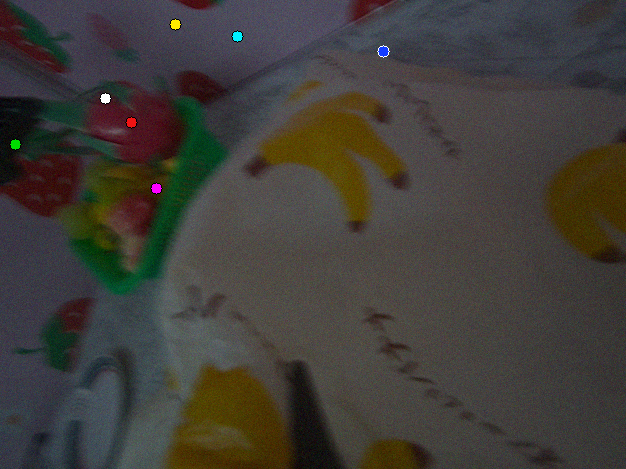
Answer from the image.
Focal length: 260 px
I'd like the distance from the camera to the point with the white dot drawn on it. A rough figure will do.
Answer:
About 0.29 metres.
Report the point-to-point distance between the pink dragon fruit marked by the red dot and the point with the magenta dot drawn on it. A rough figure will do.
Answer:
About 0.10 metres.
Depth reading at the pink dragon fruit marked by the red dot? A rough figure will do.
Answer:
About 0.30 metres.
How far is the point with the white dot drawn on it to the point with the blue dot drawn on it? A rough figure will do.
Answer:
About 0.33 metres.
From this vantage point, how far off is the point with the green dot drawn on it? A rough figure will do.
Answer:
About 0.26 metres.
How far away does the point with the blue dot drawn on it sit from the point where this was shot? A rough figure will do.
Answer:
About 0.31 metres.
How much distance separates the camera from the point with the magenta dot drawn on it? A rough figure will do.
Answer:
About 0.37 metres.
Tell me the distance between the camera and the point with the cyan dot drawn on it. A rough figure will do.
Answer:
About 0.41 metres.
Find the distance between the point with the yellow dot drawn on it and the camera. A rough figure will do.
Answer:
About 0.41 metres.
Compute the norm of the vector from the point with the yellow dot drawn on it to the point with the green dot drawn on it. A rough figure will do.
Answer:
About 0.29 metres.
